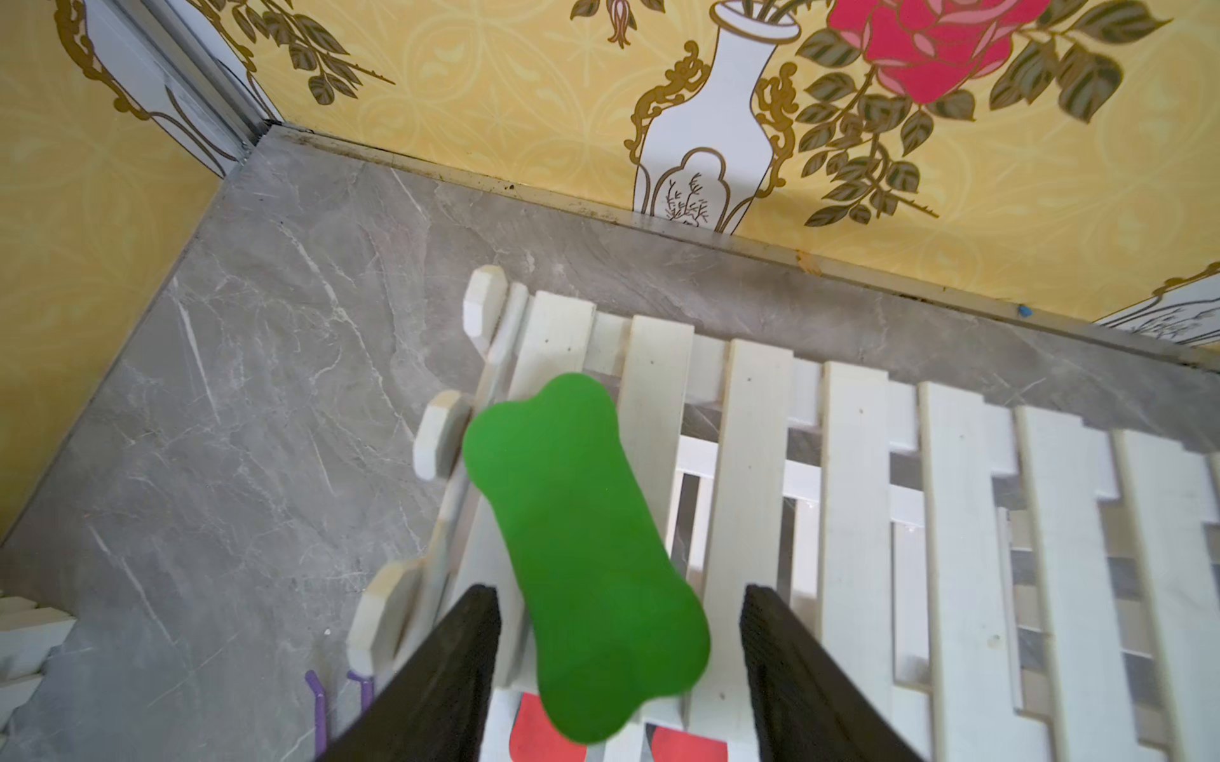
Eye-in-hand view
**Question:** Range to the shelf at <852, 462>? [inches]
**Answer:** 5.0 inches.

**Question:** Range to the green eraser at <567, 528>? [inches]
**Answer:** 3.9 inches.

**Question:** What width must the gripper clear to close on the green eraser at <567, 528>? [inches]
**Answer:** 1.3 inches.

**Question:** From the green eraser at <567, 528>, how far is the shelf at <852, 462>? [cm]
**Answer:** 8.8 centimetres.

